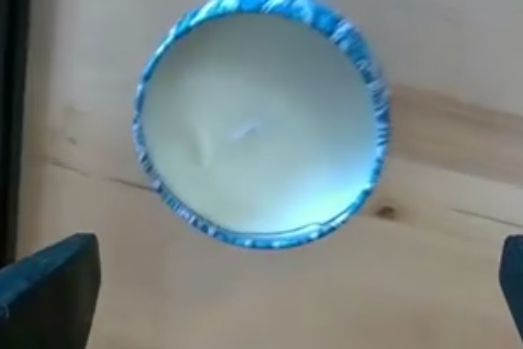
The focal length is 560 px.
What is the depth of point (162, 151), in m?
0.139
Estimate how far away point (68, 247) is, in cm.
9.8
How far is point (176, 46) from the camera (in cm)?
12.9
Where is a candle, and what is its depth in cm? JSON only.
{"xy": [259, 117], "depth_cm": 13.1}
